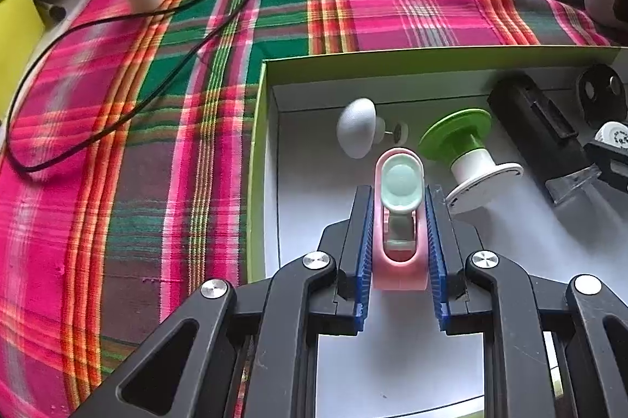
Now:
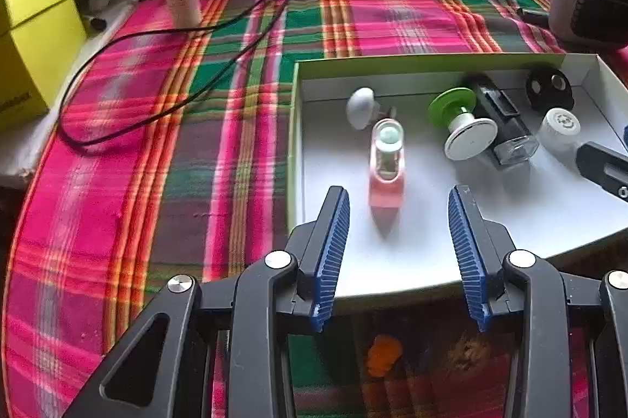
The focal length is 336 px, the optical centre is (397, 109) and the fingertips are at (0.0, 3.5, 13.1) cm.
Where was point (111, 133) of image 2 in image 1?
[55, 155]
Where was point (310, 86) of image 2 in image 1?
[285, 92]
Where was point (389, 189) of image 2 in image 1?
[404, 274]
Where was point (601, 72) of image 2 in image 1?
out of view
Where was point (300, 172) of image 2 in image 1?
[273, 217]
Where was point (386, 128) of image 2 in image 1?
[396, 167]
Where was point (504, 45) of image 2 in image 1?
[538, 30]
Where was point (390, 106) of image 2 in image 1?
[399, 123]
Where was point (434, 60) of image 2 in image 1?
[453, 55]
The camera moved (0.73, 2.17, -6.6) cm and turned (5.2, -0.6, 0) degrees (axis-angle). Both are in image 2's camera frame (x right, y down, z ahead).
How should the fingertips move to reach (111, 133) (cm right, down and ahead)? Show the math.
Match in image 1: (55, 155)
Lens distortion: too large to triangulate
Depth by eye ≈ 18.8 cm
Right of the camera ≈ -22.1 cm
Down from the camera ≈ 1.8 cm
Offset = (right, down, depth) − fingertips = (-22.1, 1.8, 18.8) − (0.0, 3.5, 13.1) = (-22.1, -1.7, 5.7) cm
Would the fingertips close on that exact spot? no
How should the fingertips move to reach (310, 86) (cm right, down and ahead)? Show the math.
Match in image 1: (285, 92)
Lens distortion: small
Corrected for the turn = (285, 92) rotated by (-5.2, 0.6, 0) degrees = (289, 123)
Parallax in y = 123 − 86 = 37 px
Pixels from centre = 123 − 109 = 14 px
Depth = (focal length × move down − pixels from centre × move ahead) / parallax = (336 × 2.17 − 14 × (-6.6)) / 37 = (729.12 − (-92.4)) / 37 = 821.52 / 37 = 22.2 cm
Right of the camera ≈ -5.9 cm
Down from the camera ≈ -1.6 cm
Offset = (right, down, depth) − fingertips = (-5.9, -1.6, 22.2) − (0.0, 3.5, 13.1) = (-5.9, -5.1, 9.1) cm
Would the fingertips close on that exact spot? no
